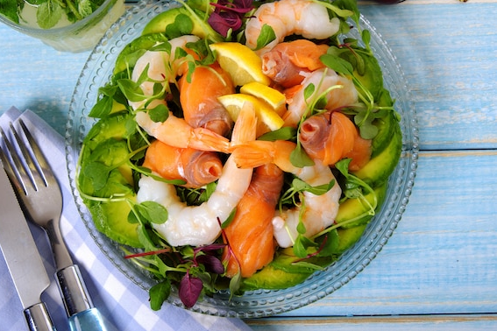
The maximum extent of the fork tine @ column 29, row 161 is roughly 5 centimeters.
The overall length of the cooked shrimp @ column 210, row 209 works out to 9 centimeters.
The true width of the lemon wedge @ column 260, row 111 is 2 centimeters.
